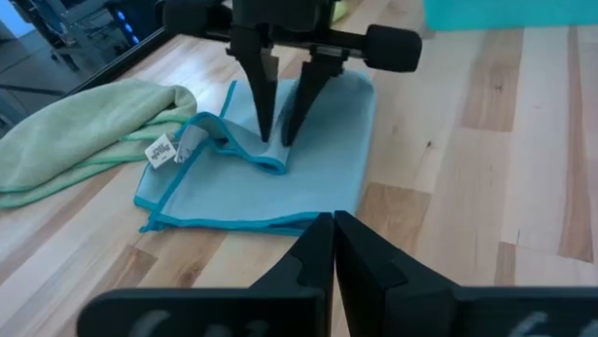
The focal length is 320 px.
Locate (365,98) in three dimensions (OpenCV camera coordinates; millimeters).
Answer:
(63, -66, 300)

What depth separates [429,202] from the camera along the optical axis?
0.717 ft

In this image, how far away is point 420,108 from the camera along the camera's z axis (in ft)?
0.95

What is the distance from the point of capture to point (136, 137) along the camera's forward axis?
33.4cm

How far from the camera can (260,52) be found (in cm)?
22.7

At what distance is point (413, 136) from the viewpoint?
26.6cm

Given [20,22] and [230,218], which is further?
[20,22]

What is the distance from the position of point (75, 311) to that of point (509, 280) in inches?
11.39

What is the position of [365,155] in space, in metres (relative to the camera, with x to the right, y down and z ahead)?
(0.054, -0.011, 0.260)

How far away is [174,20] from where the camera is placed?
228mm

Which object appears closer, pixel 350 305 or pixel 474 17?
pixel 350 305

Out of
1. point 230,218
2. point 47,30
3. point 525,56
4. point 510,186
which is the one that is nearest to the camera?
point 510,186

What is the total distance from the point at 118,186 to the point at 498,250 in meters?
0.34

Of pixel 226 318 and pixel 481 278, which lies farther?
pixel 481 278

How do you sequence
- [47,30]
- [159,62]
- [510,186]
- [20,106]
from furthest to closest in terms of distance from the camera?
[47,30], [20,106], [159,62], [510,186]

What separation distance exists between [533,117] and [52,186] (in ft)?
1.55

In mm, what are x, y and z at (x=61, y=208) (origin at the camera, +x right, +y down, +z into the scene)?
(-242, 41, 319)

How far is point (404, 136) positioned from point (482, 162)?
2.52 inches

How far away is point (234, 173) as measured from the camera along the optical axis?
0.28 meters

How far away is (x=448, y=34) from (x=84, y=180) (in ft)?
1.47

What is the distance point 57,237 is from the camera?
11.44 inches

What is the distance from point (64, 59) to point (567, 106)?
404.6cm

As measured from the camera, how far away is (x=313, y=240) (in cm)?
8.0
